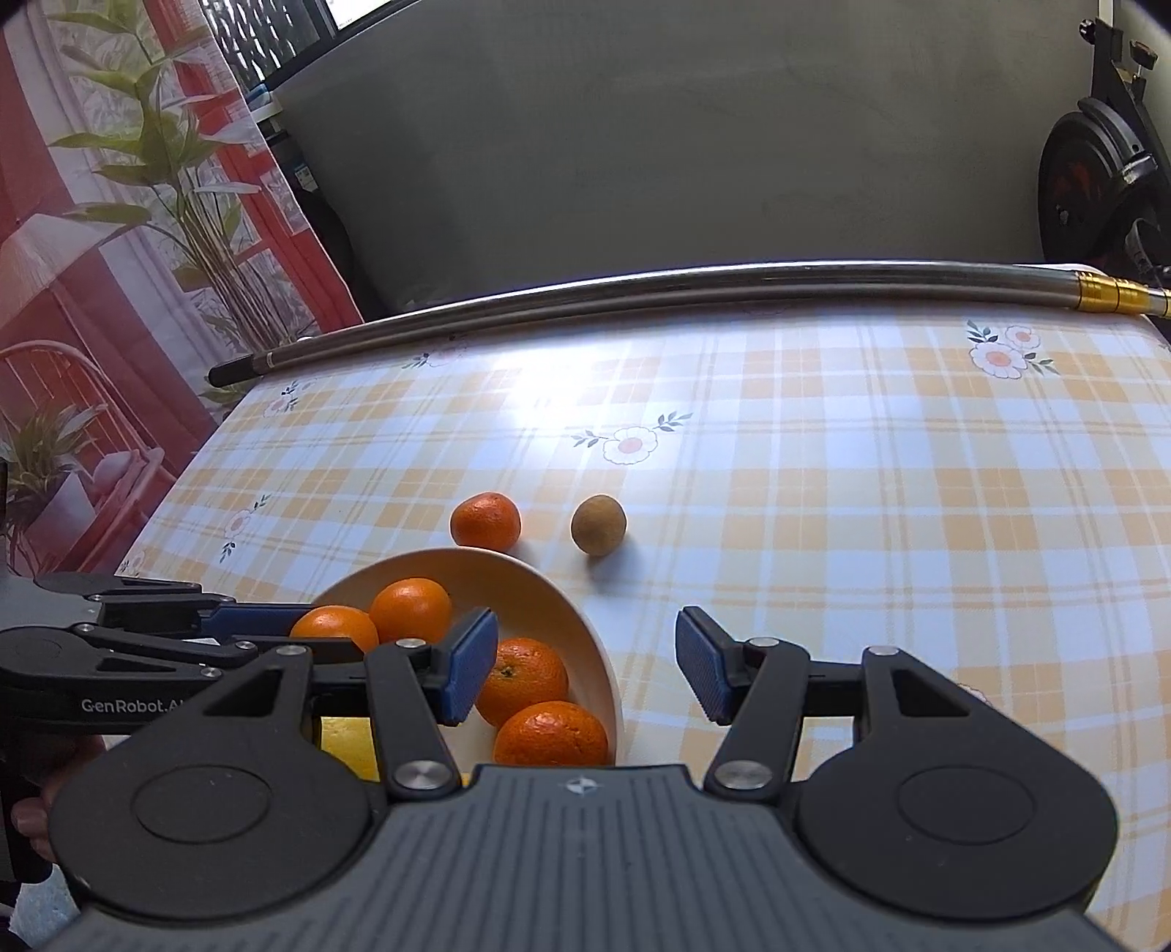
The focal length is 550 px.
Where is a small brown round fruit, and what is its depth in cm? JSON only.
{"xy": [599, 520], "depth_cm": 24.4}
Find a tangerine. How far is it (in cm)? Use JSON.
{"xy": [555, 731], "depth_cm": 16.3}
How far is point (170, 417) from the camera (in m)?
0.730
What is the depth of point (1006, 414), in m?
0.227
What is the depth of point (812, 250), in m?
1.215
